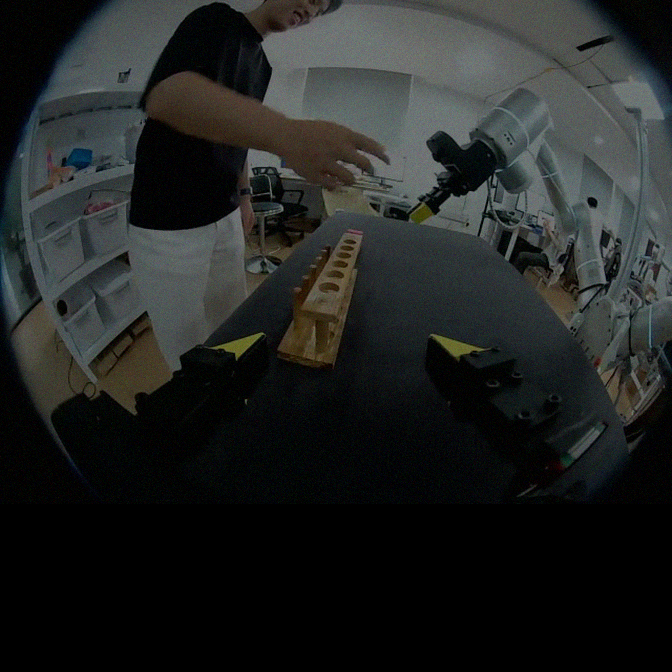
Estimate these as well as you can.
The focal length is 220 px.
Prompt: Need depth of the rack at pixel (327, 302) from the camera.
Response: 0.22 m.

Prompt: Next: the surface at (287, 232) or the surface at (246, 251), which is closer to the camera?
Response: The surface at (246, 251).

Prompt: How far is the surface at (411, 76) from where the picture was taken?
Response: 2.09 m.

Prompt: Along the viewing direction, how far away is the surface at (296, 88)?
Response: 2.47 m.

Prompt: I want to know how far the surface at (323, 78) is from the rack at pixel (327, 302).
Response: 3.33 m.

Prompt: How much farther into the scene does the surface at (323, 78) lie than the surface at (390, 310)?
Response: 1.98 m.

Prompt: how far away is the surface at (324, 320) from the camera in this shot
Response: 0.20 m.

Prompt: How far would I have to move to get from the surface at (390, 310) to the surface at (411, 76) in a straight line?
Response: 3.11 m.

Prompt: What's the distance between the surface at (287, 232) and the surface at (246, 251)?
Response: 0.68 m.

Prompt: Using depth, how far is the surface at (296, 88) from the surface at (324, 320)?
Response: 3.45 m.

